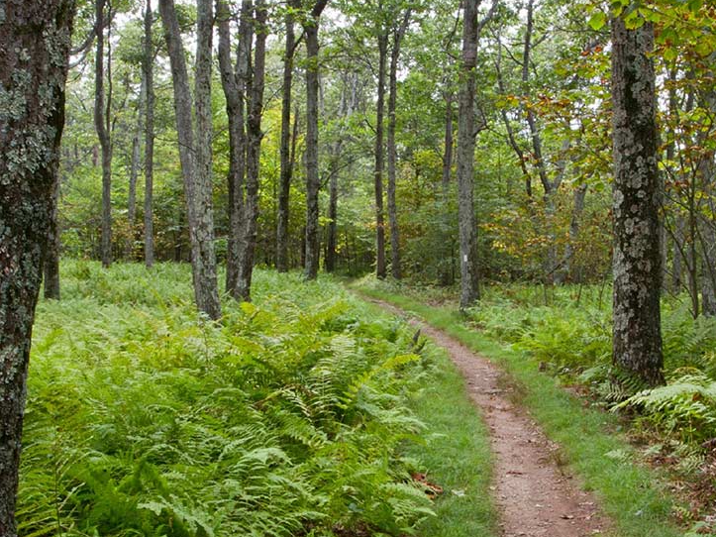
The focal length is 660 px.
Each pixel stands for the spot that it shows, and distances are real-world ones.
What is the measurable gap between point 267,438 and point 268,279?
17.2 meters

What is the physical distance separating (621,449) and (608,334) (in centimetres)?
382

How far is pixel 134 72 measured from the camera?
3034 centimetres

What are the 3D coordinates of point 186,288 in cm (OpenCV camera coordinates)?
(-483, 59, 1884)

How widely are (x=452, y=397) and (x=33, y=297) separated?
23.8ft

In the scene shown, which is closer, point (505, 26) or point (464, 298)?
point (464, 298)

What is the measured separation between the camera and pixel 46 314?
11.9 metres

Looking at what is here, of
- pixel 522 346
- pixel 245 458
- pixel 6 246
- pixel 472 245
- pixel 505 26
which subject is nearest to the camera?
pixel 6 246

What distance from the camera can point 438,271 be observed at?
90.0 feet

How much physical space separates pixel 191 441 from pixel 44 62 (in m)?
3.44

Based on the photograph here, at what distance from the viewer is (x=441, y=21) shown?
27379 mm

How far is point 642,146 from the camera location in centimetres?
771

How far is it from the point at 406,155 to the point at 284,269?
11087 mm

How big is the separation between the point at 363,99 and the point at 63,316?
3701 centimetres

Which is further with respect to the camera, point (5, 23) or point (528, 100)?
point (528, 100)

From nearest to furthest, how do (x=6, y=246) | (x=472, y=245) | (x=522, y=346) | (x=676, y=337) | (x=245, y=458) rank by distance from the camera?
(x=6, y=246), (x=245, y=458), (x=676, y=337), (x=522, y=346), (x=472, y=245)

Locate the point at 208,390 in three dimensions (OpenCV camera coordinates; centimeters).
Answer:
(-141, 116, 626)

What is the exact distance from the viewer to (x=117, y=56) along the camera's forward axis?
26451 millimetres

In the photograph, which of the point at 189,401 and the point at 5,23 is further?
the point at 189,401

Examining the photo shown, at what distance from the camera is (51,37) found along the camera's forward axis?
244 cm

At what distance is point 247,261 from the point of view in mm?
15248

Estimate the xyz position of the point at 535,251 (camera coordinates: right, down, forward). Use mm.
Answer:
(5133, -494, 18755)

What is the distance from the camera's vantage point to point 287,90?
22715 mm
